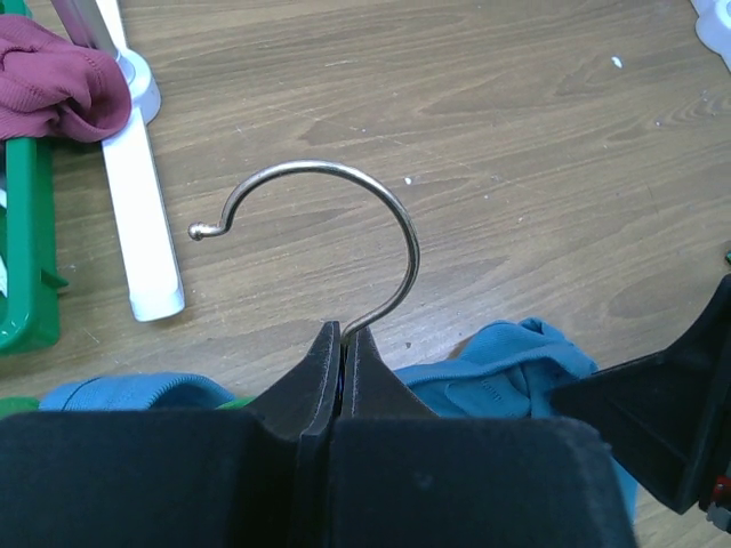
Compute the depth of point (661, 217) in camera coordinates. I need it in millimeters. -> It's about 383 mm away.
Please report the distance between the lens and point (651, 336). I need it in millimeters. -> 342 mm, roughly.
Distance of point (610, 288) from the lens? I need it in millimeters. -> About 352 mm.
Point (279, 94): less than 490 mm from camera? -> Yes
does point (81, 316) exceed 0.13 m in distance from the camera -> Yes
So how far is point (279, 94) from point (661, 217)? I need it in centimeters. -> It comes to 34.3 cm.
